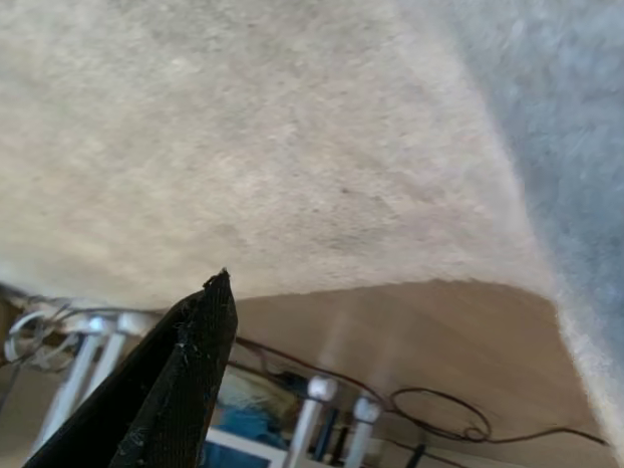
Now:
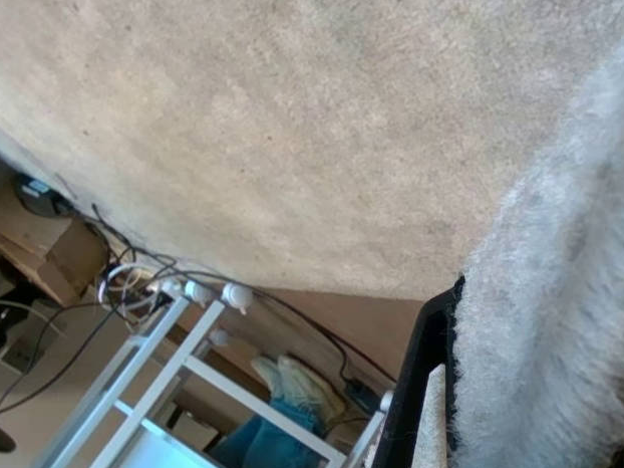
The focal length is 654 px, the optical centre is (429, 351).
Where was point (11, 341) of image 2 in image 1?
out of view
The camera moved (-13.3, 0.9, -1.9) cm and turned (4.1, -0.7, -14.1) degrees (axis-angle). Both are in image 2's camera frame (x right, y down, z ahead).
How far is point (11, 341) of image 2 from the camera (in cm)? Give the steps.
Same point in image 1: out of view, so can't triangulate
Depth ≈ 171.4 cm
